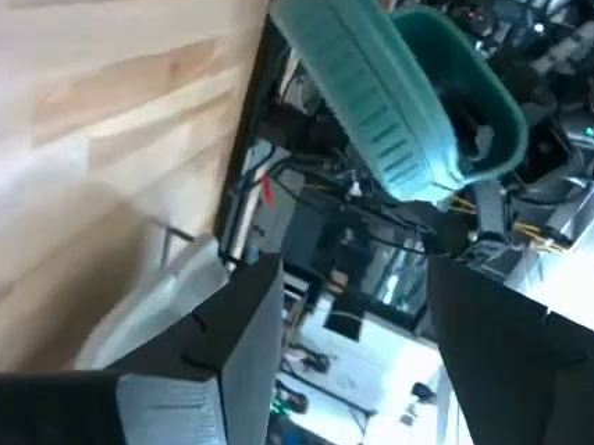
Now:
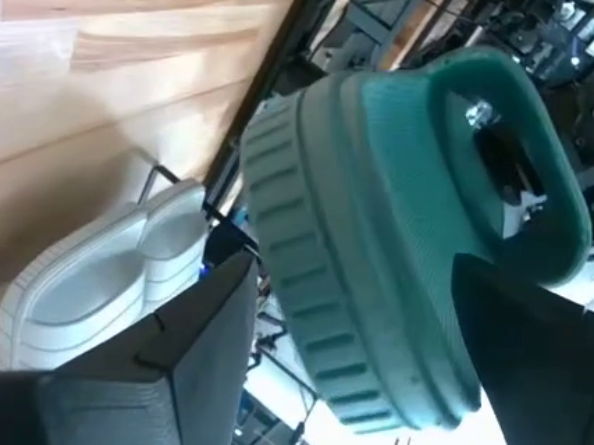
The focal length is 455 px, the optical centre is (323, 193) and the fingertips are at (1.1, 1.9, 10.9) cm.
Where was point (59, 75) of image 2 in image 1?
[80, 177]
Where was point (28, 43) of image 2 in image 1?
[54, 159]
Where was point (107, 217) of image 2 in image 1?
[141, 287]
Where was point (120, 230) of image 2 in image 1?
[155, 293]
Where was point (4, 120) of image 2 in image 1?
[45, 225]
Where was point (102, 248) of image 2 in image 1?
[143, 312]
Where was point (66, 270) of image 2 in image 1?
[118, 338]
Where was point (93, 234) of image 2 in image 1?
[135, 302]
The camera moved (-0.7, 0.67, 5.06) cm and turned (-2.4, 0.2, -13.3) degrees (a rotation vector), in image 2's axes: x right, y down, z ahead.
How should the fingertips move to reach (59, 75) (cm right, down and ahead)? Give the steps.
Same point in image 1: (80, 177)
Lens distortion: small
Corrected for the turn = (80, 177) rotated by (2.4, -0.2, 13.3) degrees = (89, 102)
Shift in x = 89 − 59 = 30 px
Pixels from centre = 89 − 323 = -234 px
Depth = (focal length × move right − pixels from centre × move ahead) / shift = (455 × (-0.7) − (-234) × 5.06) / 30 = (-318.5 − (-1184.04)) / 30 = 865.54 / 30 = 28.9 cm
Right of the camera ≈ -16.9 cm
Down from the camera ≈ -7.6 cm
Offset = (right, down, depth) − fingertips = (-16.9, -7.6, 28.9) − (1.1, 1.9, 10.9) = (-18.0, -9.5, 18.0) cm
If I closed now, would that point be between the fingertips? no
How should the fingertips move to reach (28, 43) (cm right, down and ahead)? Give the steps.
Same point in image 1: (54, 159)
Lens distortion: small
Corrected for the turn = (54, 159) rotated by (2.4, -0.2, 13.3) degrees = (67, 78)
Shift in x = 67 − 28 = 39 px
Pixels from centre = 67 − 323 = -256 px
Depth = (focal length × move right − pixels from centre × move ahead) / shift = (455 × (-0.7) − (-256) × 5.06) / 39 = (-318.5 − (-1295.36)) / 39 = 976.86 / 39 = 25.0 cm
Right of the camera ≈ -16.4 cm
Down from the camera ≈ -8.3 cm
Offset = (right, down, depth) − fingertips = (-16.4, -8.3, 25.0) − (1.1, 1.9, 10.9) = (-17.5, -10.2, 14.1) cm
If I closed now, would that point be between the fingertips? no
